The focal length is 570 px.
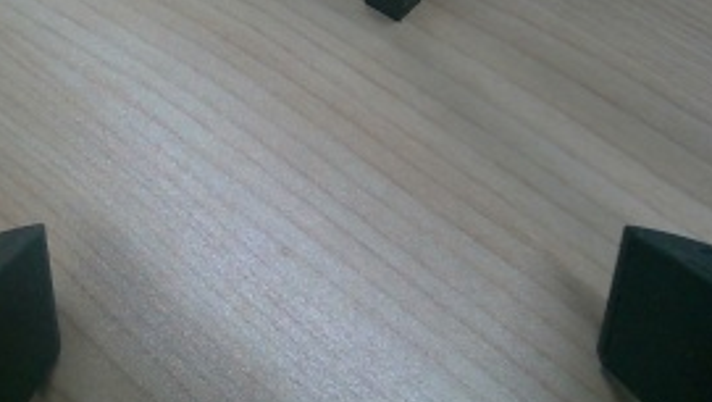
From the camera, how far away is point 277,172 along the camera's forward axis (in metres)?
0.071

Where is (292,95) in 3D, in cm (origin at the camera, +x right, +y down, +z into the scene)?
(-0.9, -1.4, 7.6)

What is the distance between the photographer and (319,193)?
0.231ft

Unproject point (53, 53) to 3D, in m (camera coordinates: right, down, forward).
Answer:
(-0.044, -0.021, 0.078)

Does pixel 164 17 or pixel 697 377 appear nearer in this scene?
pixel 697 377

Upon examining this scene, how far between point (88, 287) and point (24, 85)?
3.3cm

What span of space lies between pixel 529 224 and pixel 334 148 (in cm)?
2.5

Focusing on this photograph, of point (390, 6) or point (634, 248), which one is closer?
point (634, 248)

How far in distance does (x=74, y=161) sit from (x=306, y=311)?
0.036 m

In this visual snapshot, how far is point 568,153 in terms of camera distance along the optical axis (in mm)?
75

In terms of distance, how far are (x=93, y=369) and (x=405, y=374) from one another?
0.034 meters

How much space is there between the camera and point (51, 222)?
6.7 cm

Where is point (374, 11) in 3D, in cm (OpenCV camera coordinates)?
(0.2, -2.7, 8.3)

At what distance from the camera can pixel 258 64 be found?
0.258 ft

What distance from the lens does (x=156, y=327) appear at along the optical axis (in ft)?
0.202

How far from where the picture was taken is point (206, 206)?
0.069 m

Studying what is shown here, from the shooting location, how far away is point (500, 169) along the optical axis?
0.241ft

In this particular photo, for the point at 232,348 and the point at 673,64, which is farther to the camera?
the point at 673,64

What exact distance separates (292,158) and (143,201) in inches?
0.77

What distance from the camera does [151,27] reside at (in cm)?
8.0
